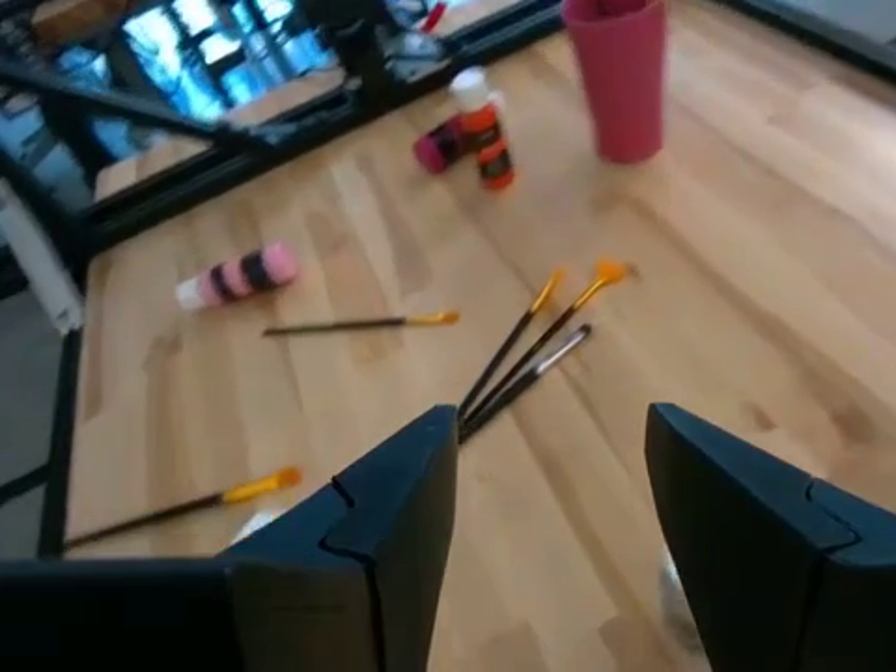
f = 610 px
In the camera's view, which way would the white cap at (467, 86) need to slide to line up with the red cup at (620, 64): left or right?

right

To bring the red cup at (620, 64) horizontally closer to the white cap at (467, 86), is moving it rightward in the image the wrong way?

yes

